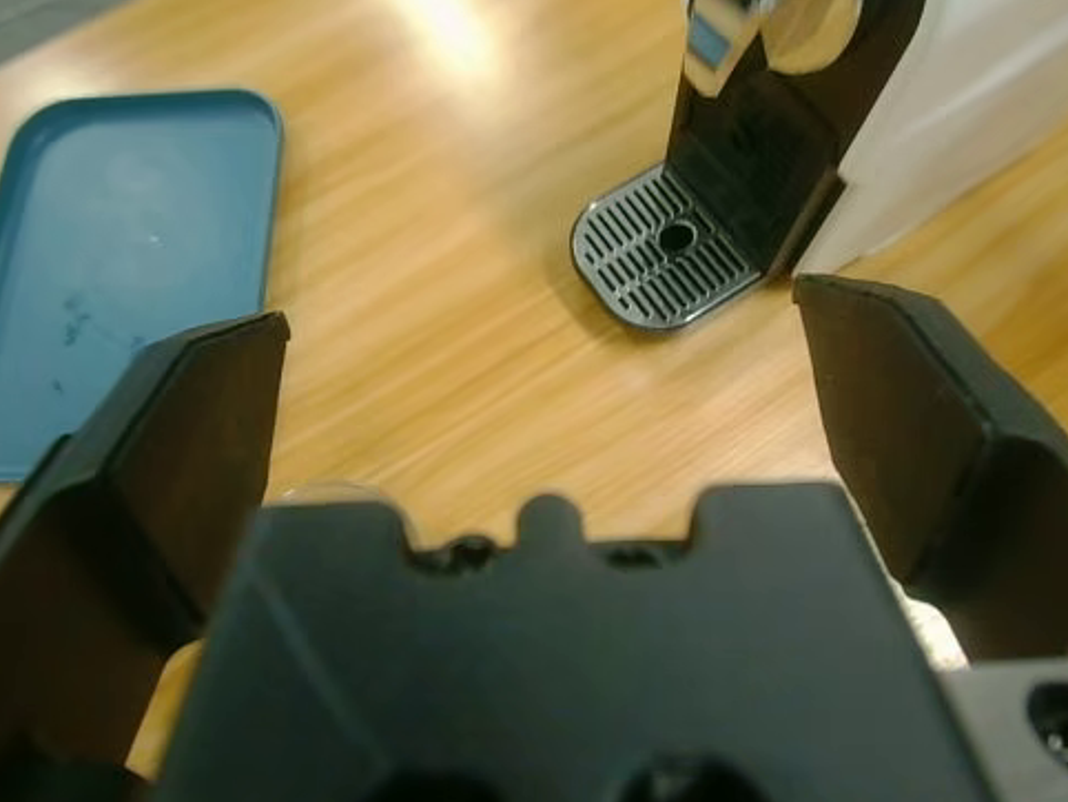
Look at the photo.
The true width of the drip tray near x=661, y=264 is 73 mm.
